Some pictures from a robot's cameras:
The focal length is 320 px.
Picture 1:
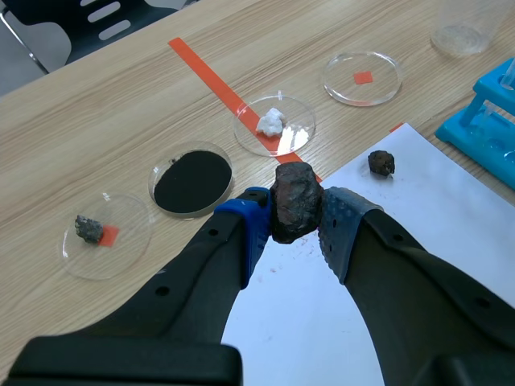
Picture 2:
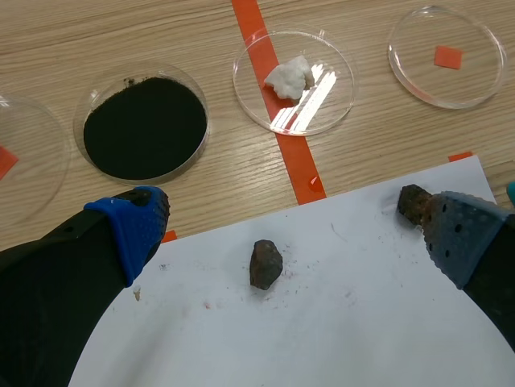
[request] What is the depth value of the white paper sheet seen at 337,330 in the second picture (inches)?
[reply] 7.6 inches
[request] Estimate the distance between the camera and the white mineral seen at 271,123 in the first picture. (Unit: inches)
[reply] 13.5 inches
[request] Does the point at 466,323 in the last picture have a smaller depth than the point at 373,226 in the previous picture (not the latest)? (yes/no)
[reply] no
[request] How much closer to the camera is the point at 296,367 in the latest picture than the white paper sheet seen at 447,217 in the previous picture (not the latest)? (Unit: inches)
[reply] 3.9 inches
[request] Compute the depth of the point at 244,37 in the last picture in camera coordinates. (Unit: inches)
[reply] 9.7 inches
